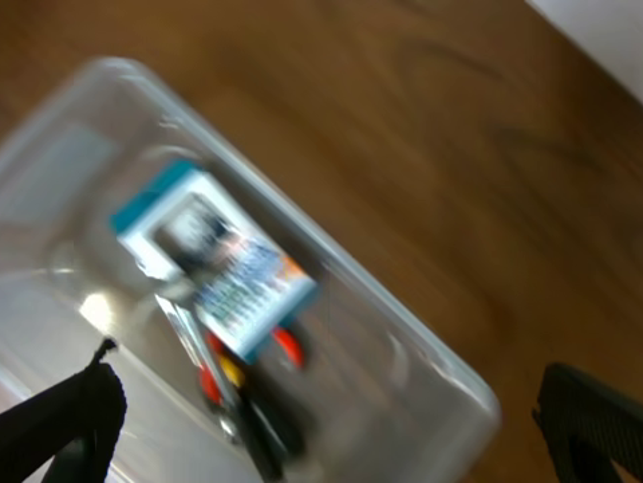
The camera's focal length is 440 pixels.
Distance from the end of the fingers to the container at (26, 282), please. Measure in cm.
34.1 cm from the fingertips.
